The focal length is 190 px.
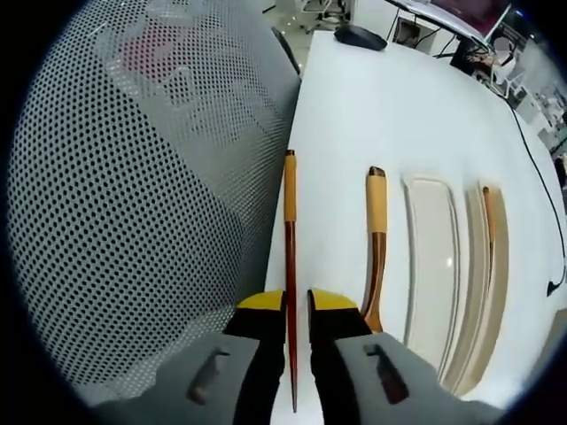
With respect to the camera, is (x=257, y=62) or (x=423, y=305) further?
(x=257, y=62)

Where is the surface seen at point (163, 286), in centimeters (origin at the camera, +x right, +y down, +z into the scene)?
(-7.3, 4.5, 8.0)

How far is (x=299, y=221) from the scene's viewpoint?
14.0 cm

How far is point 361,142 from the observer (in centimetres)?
15.8

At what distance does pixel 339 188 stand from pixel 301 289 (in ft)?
0.27

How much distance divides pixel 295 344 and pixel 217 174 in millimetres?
133

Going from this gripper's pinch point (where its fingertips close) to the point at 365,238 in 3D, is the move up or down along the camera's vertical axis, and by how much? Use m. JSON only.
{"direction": "up", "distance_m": 0.032}

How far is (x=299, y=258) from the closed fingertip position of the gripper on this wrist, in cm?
2.0

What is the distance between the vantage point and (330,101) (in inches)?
7.02

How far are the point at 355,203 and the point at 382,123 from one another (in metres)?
0.10

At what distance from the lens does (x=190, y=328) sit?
0.09 meters

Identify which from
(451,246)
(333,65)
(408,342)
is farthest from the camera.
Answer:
(333,65)

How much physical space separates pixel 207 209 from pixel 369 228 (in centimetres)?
11.4

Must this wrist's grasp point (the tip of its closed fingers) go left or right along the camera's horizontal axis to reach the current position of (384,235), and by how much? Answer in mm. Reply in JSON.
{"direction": "right", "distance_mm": 57}

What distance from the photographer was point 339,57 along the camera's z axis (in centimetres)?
21.5

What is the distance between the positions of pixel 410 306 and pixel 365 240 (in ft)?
0.23

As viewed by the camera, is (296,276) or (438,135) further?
(438,135)

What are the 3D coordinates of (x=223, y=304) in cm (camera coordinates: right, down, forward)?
(-5.2, 7.3, 12.1)

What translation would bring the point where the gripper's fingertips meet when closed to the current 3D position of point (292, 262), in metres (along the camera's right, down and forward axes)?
(-0.011, -0.016, 0.002)

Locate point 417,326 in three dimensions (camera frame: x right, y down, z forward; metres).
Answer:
(0.101, 0.096, 0.103)

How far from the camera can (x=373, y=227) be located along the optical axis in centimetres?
12.9

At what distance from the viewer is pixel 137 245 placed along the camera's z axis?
67 millimetres

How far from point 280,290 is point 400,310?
0.310 feet

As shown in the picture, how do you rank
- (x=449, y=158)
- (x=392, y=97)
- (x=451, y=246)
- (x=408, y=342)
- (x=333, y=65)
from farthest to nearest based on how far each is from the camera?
(x=333, y=65) → (x=392, y=97) → (x=449, y=158) → (x=451, y=246) → (x=408, y=342)

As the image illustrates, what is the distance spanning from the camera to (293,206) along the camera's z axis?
0.14 metres

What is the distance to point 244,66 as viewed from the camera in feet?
0.39

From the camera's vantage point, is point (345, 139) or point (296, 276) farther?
point (345, 139)
